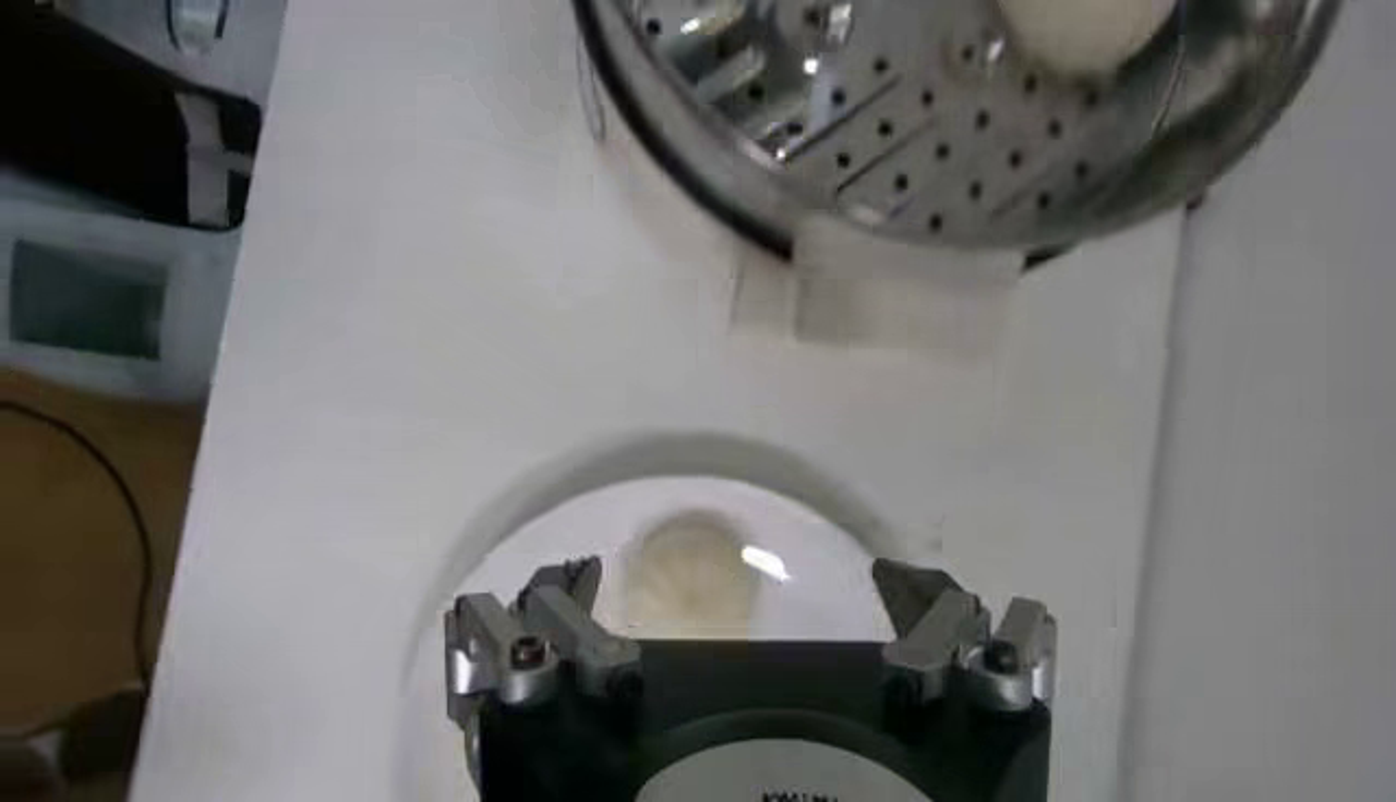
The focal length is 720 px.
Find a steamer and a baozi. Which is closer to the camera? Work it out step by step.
Steamer: pixel (873, 153), depth ≈ 30.9 cm
Baozi: pixel (688, 574), depth ≈ 43.1 cm
Compare the depths: 30.9 < 43.1
Answer: steamer
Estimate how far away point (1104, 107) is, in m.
0.326
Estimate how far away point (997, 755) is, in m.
0.135
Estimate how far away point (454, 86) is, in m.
0.428
